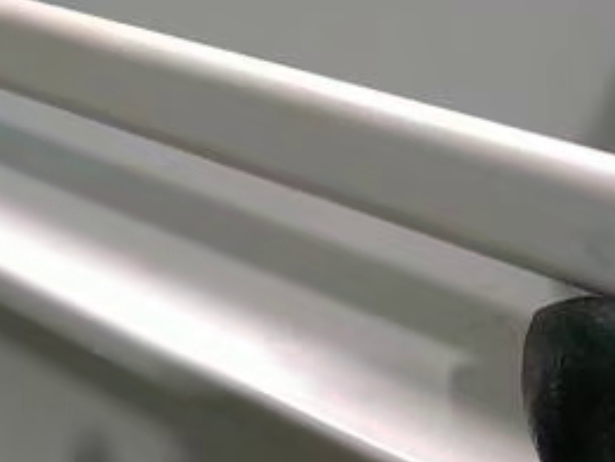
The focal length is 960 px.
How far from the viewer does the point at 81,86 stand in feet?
0.453

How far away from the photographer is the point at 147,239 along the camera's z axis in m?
0.177

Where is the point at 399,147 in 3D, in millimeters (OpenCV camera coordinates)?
(10, -10, 114)

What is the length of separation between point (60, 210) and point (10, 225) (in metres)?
0.010

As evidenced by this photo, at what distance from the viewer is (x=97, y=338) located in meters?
0.158

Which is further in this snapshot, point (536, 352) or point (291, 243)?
point (291, 243)

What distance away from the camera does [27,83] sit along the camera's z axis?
0.476 ft

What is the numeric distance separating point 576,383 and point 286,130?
49 mm

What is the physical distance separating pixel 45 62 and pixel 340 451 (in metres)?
0.072

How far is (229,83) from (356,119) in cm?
1.9

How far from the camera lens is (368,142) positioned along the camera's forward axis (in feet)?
0.384

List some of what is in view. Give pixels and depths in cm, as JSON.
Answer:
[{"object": "white door-shelf rail", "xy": [175, 114], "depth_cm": 13.2}]

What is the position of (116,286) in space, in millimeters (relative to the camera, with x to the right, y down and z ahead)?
(-33, 10, 164)

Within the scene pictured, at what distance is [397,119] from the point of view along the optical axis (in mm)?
115

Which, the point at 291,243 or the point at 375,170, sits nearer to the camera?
the point at 375,170

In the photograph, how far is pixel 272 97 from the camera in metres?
0.123

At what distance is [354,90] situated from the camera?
0.394 ft
